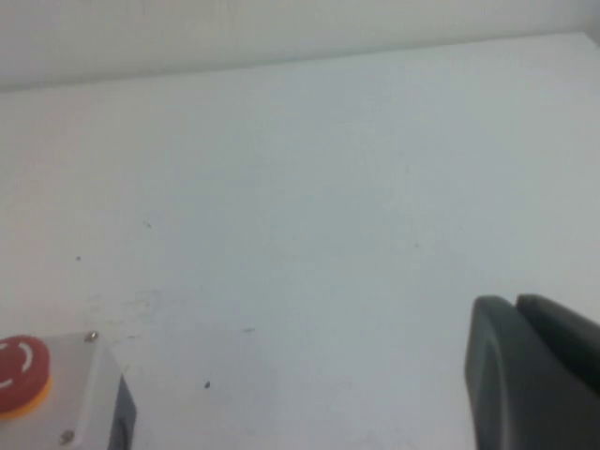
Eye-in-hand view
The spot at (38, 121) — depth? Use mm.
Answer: Approx. 660 mm.
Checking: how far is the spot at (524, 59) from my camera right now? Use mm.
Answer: Approx. 653 mm.
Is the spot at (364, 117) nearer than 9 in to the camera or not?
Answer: No.
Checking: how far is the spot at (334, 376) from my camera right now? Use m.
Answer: Approx. 0.342 m.
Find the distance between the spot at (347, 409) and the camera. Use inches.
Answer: Approx. 12.7 in.
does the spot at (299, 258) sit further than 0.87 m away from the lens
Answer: No.
